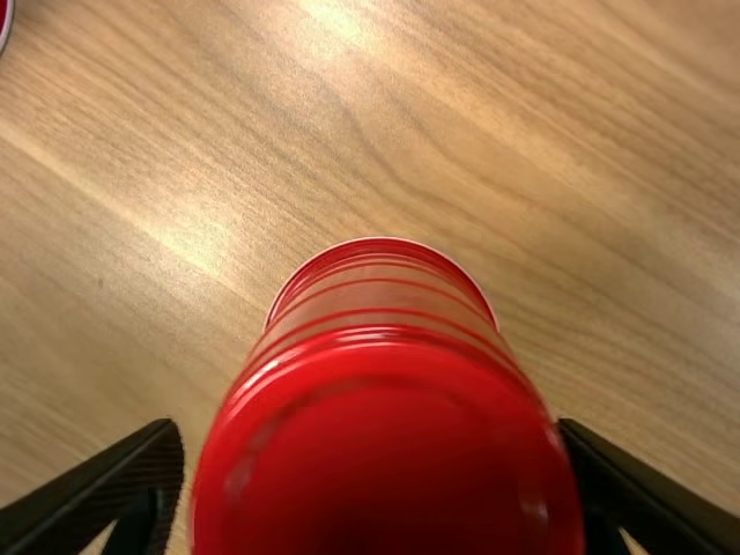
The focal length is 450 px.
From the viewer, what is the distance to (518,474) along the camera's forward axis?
73mm

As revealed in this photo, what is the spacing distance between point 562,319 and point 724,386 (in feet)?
0.229

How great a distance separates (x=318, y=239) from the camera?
0.585 ft

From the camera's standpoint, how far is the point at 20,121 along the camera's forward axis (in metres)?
0.179

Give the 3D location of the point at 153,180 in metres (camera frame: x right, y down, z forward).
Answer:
(-0.084, -0.040, 0.179)

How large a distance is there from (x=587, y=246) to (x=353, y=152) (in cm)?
9.9

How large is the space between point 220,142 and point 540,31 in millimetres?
130

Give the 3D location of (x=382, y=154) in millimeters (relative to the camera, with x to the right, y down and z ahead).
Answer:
(8, -49, 175)

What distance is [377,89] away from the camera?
17.3 cm

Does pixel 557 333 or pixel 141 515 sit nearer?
pixel 141 515

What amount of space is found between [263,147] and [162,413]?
11.7 cm

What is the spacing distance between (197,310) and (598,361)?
0.531ft

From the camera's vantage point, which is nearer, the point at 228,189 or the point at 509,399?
the point at 509,399

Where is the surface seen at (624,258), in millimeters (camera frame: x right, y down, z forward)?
(102, -8, 174)

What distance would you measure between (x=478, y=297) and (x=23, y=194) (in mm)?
188

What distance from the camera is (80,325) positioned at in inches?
7.24

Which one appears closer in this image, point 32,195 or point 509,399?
point 509,399

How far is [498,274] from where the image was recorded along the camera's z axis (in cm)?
17.6

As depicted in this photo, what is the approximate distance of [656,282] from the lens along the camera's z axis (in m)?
0.174

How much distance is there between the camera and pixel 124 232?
0.592 feet

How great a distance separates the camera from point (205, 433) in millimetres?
185
